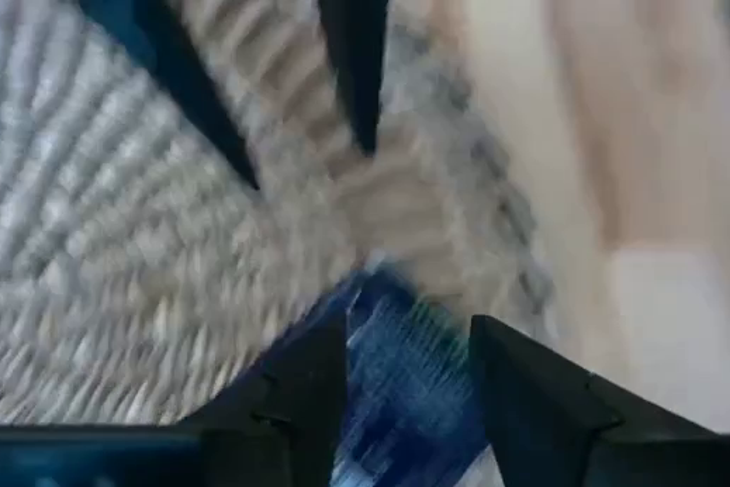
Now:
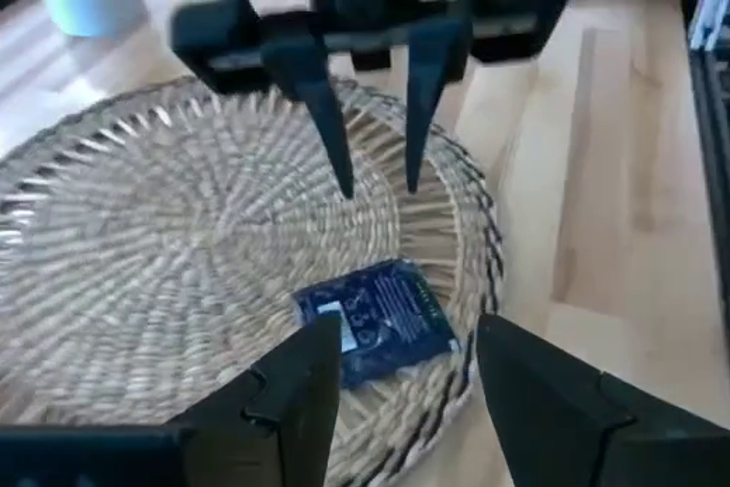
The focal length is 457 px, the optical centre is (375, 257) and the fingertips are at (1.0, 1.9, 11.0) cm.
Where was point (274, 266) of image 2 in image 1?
[119, 366]
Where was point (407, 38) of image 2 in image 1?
out of view
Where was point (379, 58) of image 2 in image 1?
out of view
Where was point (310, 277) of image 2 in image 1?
[205, 366]
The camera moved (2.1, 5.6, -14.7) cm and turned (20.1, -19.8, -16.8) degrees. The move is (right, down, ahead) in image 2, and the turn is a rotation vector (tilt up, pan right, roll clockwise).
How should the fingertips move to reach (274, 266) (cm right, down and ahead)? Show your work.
In image 1: (119, 366)
Lens distortion: small
Corrected for the turn = (119, 366) rotated by (-20.1, 19.8, 16.8) degrees = (238, 468)
Disparity in y = 468 - 266 = 202 px
Pixels from centre = 468 - 257 = 211 px
Depth = (focal length * move down - pixels from centre * move ahead) / disparity = (457 * 5.6 - 211 * (-14.7)) / 202 = (2559.2 - (-3101.7)) / 202 = 5660.9 / 202 = 28.0 cm
Right of the camera = (x - centre x) * depth / focal length = (274 - 375) * 28.0 / 457 = -6.2 cm
Down from the camera = (y - centre y) * depth / focal length = (266 - 257) * 28.0 / 457 = 0.6 cm
Offset = (right, down, depth) - fingertips = (-6.2, 0.6, 28.0) - (1.0, 1.9, 11.0) = (-7.2, -1.3, 17.0) cm
Between the fingers? no
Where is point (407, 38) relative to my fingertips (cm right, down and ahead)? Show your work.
In image 1: out of view, so can't triangulate
Depth ≈ 22.8 cm
Right of the camera = (x - centre x) * depth / focal length = (407 - 375) * 22.8 / 457 = 1.6 cm
Down from the camera = (y - centre y) * depth / focal length = (38 - 257) * 22.8 / 457 = -10.9 cm
Offset = (right, down, depth) - fingertips = (1.6, -10.9, 22.8) - (1.0, 1.9, 11.0) = (0.6, -12.8, 11.8) cm
Between the fingers? no
